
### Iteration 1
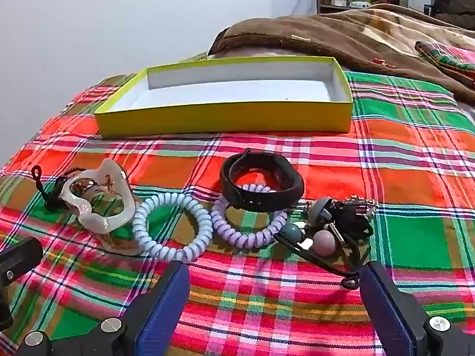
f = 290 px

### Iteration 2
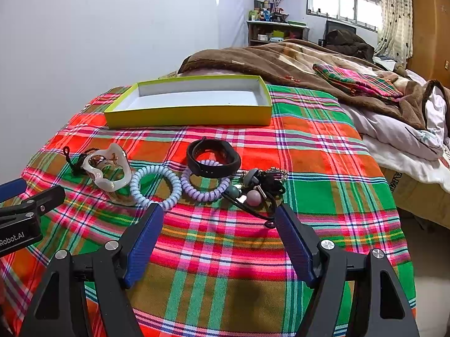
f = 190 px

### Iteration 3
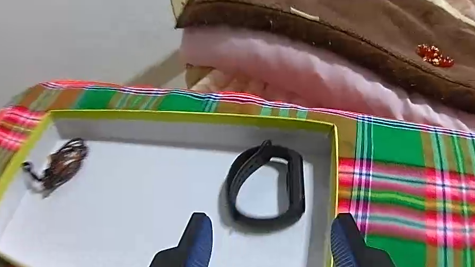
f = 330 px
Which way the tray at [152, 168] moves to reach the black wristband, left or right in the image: right.
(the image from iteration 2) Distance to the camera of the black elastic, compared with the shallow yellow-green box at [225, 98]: closer.
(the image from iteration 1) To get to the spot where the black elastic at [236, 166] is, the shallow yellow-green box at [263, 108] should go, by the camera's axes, 1.8 centimeters to the left, 5.8 centimeters down and 4.7 centimeters back.
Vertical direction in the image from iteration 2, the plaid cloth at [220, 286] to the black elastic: up.
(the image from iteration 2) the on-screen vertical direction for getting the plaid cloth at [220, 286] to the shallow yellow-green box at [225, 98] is up
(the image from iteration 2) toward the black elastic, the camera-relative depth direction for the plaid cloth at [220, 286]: farther
